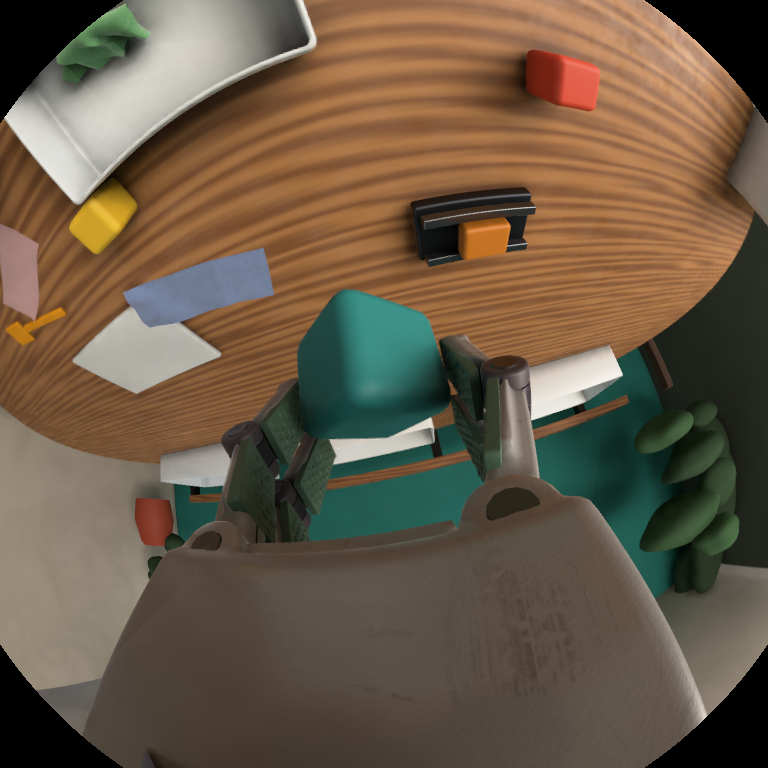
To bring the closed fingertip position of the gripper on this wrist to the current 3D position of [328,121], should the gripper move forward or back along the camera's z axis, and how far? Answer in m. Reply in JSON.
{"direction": "forward", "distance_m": 0.026}

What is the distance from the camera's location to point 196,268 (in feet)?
0.840

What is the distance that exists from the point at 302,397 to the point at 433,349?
5.8 centimetres

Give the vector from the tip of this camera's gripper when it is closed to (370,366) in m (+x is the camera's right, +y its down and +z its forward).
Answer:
(-0.003, -0.021, -0.040)

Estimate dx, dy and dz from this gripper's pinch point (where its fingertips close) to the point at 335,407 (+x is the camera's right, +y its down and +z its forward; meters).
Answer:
(-0.015, -0.007, -0.036)

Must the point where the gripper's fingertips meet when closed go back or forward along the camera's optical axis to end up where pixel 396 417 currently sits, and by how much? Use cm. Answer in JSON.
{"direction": "back", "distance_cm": 2.5}

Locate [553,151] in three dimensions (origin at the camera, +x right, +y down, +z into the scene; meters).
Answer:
(0.182, -0.250, 0.186)

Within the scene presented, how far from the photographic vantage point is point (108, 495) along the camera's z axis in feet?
4.407

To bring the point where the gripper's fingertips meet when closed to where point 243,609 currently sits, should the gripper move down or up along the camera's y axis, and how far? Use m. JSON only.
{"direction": "down", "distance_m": 0.016}

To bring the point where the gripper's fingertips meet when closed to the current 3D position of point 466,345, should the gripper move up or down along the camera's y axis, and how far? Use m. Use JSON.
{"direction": "up", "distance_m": 0.031}

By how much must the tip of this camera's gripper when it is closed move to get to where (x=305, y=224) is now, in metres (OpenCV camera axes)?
(-0.081, -0.182, 0.123)

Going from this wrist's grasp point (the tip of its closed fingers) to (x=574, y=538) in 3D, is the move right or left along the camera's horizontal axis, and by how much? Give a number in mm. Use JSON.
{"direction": "right", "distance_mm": 24}

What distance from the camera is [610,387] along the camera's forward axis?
5.641 ft

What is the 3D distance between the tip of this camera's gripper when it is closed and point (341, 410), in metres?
0.040

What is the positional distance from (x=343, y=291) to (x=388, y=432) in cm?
6.3

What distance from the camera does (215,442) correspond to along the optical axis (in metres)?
0.881

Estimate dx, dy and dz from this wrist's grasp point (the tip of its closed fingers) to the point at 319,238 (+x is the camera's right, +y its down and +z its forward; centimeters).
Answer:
(-7.0, -17.5, 14.5)

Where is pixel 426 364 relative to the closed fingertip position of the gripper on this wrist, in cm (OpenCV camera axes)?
(1.7, -2.3, -2.3)

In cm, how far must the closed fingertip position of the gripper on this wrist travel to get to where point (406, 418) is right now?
2.3

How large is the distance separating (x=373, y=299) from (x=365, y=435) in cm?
5.7
